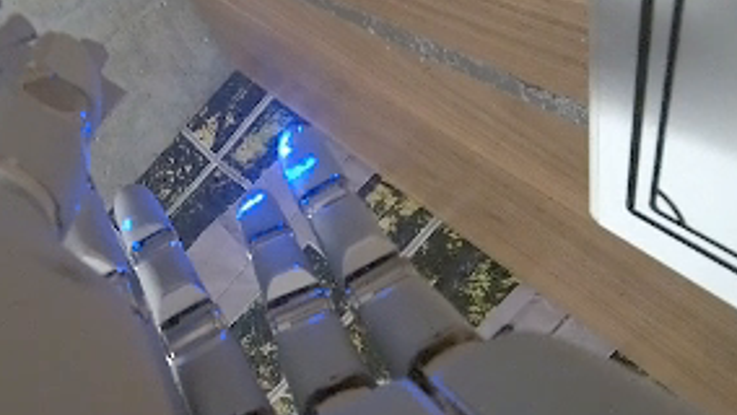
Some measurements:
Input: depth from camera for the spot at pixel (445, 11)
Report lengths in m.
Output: ~0.404 metres
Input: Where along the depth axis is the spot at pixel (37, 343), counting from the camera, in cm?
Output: ~5.1 centimetres
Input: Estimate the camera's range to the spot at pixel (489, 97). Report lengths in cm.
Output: ~43.3 centimetres
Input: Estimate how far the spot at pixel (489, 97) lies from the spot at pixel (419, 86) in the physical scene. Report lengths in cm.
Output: ~8.5 centimetres
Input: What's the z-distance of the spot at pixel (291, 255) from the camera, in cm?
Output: ~15.2 centimetres
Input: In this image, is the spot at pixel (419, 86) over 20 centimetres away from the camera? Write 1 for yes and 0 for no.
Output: 1
